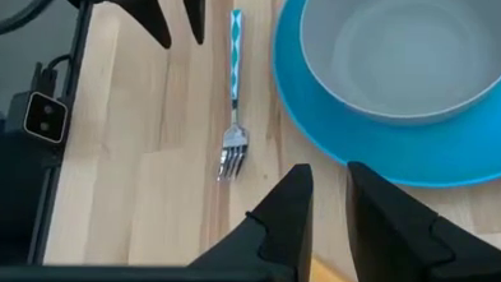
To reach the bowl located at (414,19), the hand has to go right.
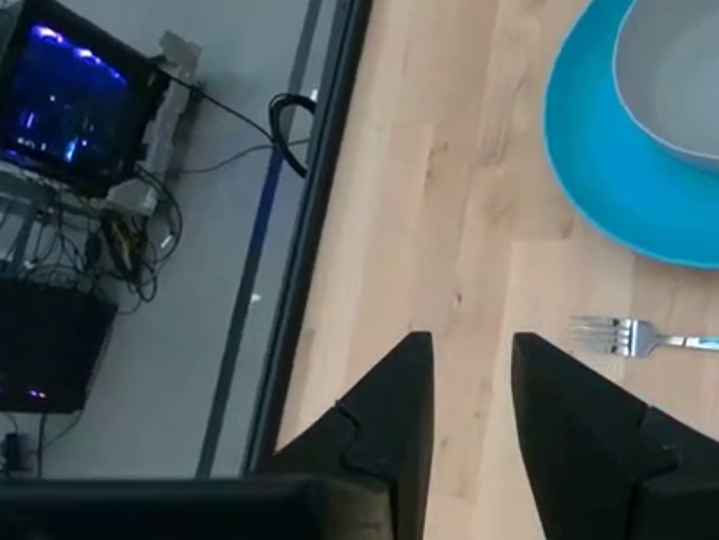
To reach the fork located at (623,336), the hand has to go right.
